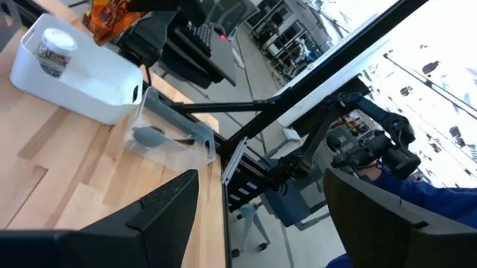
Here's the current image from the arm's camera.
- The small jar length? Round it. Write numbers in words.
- Seven centimetres
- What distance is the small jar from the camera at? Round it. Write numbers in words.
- Thirty-six centimetres
